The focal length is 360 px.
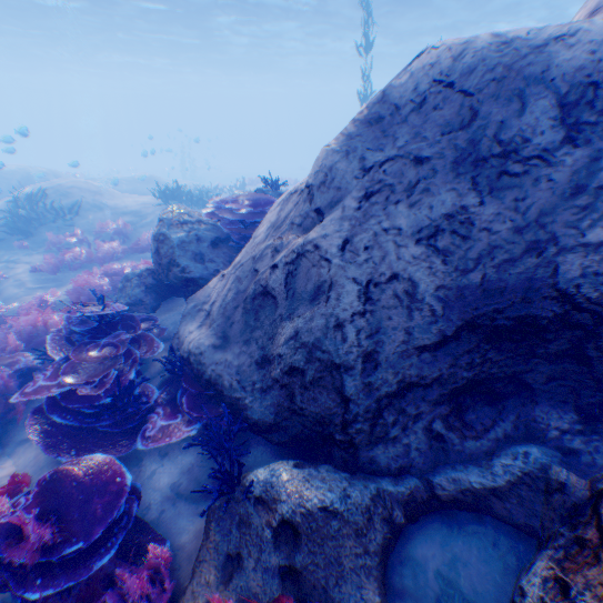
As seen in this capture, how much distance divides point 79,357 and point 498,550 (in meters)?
5.10

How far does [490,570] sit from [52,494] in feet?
13.0

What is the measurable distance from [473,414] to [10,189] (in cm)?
2486

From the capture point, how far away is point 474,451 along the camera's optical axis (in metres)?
3.69

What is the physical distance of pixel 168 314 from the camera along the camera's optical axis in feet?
21.5

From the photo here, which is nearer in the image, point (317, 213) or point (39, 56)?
point (317, 213)

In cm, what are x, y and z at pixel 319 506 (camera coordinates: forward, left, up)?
(310, -15, -180)

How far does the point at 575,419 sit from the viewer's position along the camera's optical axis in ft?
11.7

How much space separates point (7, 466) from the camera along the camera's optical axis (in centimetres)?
471

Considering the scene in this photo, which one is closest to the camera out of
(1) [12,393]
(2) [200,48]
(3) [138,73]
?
(1) [12,393]

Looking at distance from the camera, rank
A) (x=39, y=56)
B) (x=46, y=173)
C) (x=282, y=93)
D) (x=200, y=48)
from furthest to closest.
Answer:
(x=282, y=93) > (x=39, y=56) > (x=200, y=48) > (x=46, y=173)

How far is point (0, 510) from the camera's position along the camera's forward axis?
3273 mm

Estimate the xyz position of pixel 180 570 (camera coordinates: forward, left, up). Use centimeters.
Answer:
(334, 117, -258)

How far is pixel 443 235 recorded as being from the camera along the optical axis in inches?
144

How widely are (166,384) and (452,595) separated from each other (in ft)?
13.3

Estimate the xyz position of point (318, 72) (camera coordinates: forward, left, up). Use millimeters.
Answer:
(50521, -2218, 32229)

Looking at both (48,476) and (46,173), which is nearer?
(48,476)

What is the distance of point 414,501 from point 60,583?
321cm

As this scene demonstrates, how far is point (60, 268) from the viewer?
34.4ft

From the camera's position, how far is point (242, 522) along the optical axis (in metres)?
3.25

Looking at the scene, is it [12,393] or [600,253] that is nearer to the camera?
[600,253]

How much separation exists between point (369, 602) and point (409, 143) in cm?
437

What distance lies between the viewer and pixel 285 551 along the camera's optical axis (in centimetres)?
305
